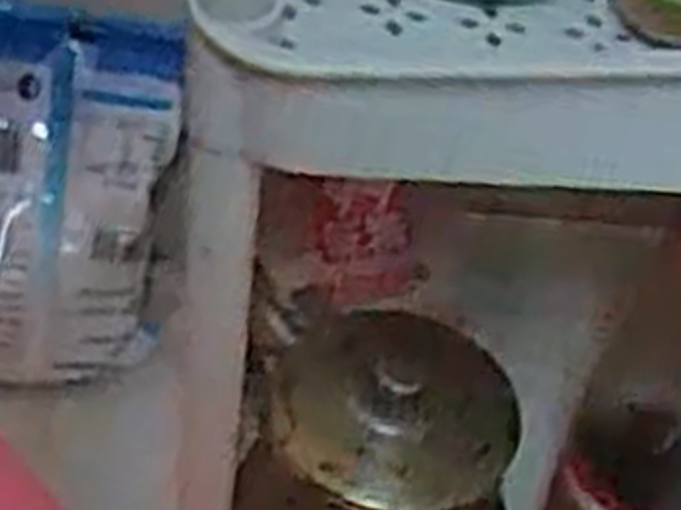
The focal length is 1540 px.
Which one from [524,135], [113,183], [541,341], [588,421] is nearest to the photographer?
[524,135]

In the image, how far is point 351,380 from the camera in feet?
1.661

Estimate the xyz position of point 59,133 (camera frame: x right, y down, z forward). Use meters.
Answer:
(-0.112, -0.048, 0.604)

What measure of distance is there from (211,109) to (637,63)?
94 millimetres

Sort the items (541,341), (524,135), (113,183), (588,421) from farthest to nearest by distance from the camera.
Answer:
(541,341) > (113,183) > (588,421) > (524,135)

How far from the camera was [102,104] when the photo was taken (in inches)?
23.80

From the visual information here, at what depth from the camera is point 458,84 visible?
0.339m

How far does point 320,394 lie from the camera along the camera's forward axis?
0.511m

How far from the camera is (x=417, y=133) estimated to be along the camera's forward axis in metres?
0.351

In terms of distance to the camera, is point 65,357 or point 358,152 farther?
point 65,357

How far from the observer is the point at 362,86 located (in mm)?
338

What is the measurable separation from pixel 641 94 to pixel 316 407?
20.2 cm

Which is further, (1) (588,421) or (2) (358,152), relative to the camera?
(1) (588,421)

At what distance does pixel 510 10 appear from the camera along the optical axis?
16.55 inches

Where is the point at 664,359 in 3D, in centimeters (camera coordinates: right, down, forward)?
(10.4, 3.3, 51.2)

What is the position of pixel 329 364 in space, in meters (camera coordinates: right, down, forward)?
(-0.004, 0.036, 0.513)

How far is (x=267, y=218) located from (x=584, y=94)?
12.07 inches

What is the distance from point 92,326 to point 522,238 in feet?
0.614

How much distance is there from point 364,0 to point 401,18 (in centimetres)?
1.1

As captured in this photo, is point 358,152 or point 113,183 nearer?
point 358,152

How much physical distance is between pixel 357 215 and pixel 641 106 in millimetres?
301

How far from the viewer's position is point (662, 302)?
19.54 inches

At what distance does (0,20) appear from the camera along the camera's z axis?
588mm
